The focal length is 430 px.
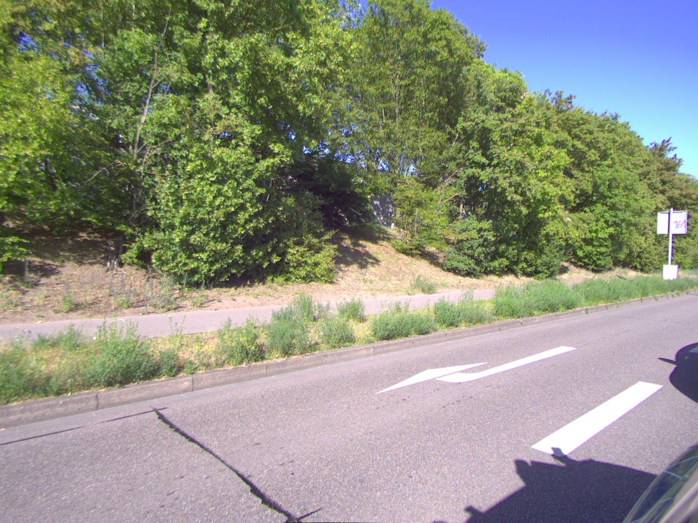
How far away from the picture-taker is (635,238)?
32296 mm

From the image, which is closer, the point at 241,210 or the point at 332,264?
the point at 241,210

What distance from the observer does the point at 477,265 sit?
18296mm

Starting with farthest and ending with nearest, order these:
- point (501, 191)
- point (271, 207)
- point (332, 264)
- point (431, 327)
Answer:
point (501, 191), point (332, 264), point (271, 207), point (431, 327)

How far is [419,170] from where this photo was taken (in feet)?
75.7

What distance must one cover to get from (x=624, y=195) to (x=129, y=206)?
27.3 metres

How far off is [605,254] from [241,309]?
26.9 metres

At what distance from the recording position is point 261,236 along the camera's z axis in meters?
13.2

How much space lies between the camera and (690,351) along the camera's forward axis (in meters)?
7.63

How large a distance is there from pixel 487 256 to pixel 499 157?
396cm

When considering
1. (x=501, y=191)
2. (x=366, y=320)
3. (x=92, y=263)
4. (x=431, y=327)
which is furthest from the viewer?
(x=501, y=191)

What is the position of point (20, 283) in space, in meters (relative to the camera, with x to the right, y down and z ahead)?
(-6.58, 0.43, 8.39)

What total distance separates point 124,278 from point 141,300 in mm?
702

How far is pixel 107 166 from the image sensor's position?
30.3ft

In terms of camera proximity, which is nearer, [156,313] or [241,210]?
[156,313]

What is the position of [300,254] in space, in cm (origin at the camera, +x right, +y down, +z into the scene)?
(-146, -20, 1302)

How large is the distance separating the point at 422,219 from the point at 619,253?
16982mm

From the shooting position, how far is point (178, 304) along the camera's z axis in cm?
918

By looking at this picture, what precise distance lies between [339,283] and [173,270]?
5.30 metres

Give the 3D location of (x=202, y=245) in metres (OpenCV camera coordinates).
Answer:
(-3.43, -0.36, 9.96)

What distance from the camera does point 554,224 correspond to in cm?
2093

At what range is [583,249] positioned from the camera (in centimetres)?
2833
